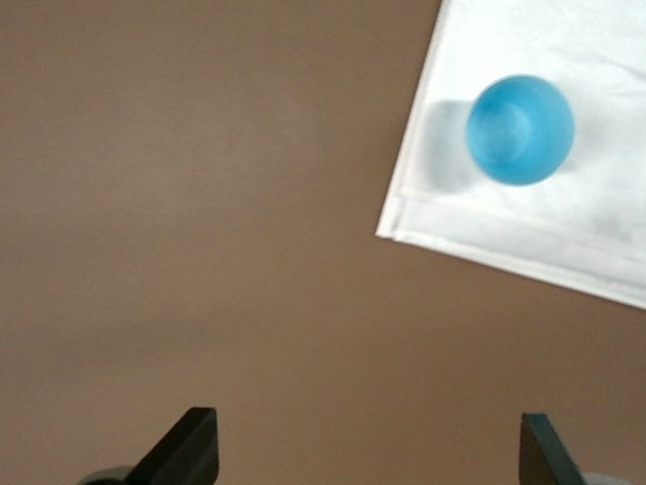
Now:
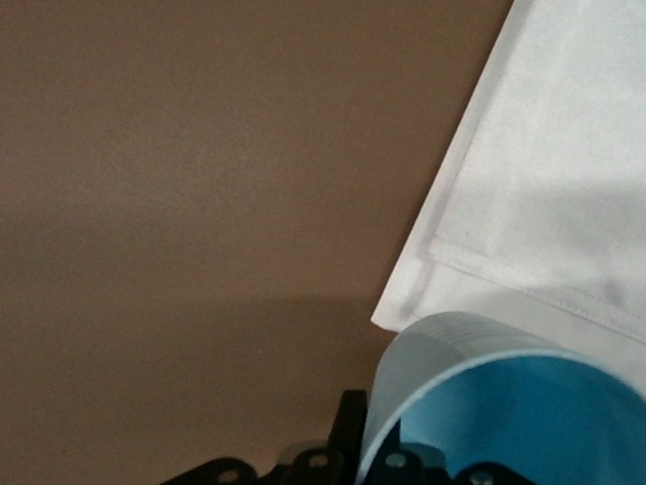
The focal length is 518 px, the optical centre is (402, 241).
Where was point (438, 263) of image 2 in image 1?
[407, 198]
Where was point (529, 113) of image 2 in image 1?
[446, 109]
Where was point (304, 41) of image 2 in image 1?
[318, 87]
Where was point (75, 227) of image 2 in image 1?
[212, 204]
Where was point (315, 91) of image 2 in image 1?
[328, 113]
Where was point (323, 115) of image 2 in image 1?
[334, 126]
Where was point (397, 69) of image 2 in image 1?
[370, 95]
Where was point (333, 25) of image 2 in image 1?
[332, 76]
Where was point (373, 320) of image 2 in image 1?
[377, 234]
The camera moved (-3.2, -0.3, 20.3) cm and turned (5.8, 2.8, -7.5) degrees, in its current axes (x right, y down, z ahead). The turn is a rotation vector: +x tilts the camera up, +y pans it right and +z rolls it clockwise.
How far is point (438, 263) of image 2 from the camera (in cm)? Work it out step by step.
Same point in image 1: (407, 198)
Lens distortion: small
Corrected for the turn = (407, 198) rotated by (-5.8, -2.8, 7.5) degrees = (384, 250)
Shift in x = 384 - 438 = -54 px
Pixels from centre = 384 - 402 = -18 px
Depth = (focal length * move right - pixels from centre * move ahead) / shift = (518 * (-3.2) - (-18) * 20.3) / (-54) = (-1657.6 - (-365.4)) / (-54) = -1292.2 / (-54) = 23.9 cm
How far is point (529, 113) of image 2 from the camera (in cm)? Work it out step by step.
Same point in image 1: (446, 109)
Lens distortion: small
Corrected for the turn = (446, 109) rotated by (-5.8, -2.8, 7.5) degrees = (433, 169)
Shift in x = 433 - 529 = -96 px
Pixels from centre = 433 - 402 = 31 px
Depth = (focal length * move right - pixels from centre * move ahead) / shift = (518 * (-3.2) - 31 * 20.3) / (-96) = (-1657.6 - 629.3) / (-96) = -2286.9 / (-96) = 23.8 cm
